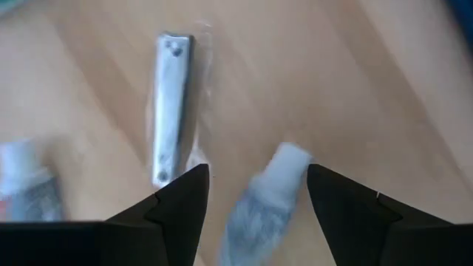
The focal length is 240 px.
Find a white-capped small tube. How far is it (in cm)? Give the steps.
Pixel: (268, 193)
Edge pixels: (240, 198), (291, 218)
Apparent size = √((291 − 240)² + (218 − 198)²) = 55 px
Physical size ≈ 2.8 cm
Distance from the camera = focal length × physical size ÷ apparent size = 240 × 2.8 ÷ 55 = 12.2 cm
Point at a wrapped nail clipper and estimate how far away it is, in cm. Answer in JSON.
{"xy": [170, 108], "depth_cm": 12.1}
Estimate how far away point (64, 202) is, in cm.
15.6
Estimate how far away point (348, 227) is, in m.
0.075
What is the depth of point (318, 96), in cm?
11.6
